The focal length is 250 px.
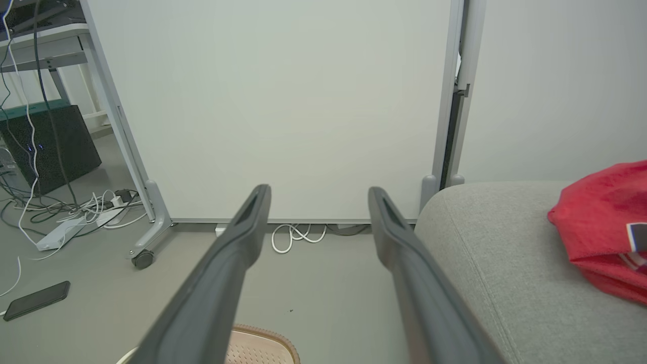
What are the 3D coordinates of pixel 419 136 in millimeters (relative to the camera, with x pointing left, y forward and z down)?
(-281, 704, -125)

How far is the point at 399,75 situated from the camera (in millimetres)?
640

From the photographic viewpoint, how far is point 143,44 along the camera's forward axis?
0.68 metres

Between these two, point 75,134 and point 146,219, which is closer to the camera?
point 146,219

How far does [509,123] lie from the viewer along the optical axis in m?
0.66

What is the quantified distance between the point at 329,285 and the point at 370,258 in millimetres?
167

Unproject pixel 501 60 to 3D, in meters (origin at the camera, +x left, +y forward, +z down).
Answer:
(-0.445, 0.592, -0.297)

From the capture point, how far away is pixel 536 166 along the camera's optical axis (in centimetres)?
69.6

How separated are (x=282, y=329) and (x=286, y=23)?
764 mm

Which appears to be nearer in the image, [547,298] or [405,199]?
[547,298]

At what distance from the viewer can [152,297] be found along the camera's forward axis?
2.353 feet

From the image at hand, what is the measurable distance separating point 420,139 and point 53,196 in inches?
80.55

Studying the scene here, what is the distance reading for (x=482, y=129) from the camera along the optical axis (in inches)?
26.50

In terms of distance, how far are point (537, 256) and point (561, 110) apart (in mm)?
577

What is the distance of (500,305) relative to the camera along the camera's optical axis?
0.25 metres

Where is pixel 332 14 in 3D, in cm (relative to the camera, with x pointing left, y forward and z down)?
(-2.7, 59.6, -40.6)

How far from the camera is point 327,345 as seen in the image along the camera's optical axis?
560mm

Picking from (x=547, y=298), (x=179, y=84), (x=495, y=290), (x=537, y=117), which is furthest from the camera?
(x=179, y=84)

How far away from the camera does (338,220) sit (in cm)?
86.6

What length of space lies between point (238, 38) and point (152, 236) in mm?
728

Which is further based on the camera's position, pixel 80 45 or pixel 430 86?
pixel 80 45

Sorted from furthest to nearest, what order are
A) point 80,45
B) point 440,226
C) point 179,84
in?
point 80,45, point 179,84, point 440,226

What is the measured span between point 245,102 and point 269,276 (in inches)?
20.81
